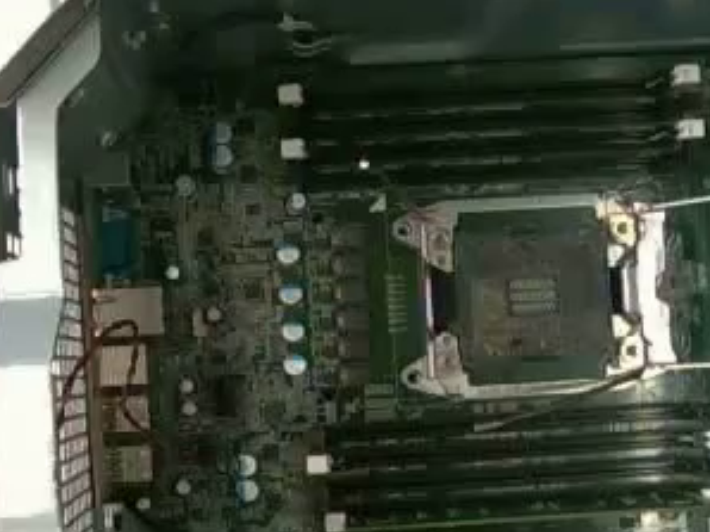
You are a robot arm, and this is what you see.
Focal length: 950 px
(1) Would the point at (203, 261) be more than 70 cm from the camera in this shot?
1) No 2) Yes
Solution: 1) No
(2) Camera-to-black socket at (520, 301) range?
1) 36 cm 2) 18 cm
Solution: 1) 36 cm
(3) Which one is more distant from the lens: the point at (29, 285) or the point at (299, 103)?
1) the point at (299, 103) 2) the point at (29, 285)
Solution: 1) the point at (299, 103)
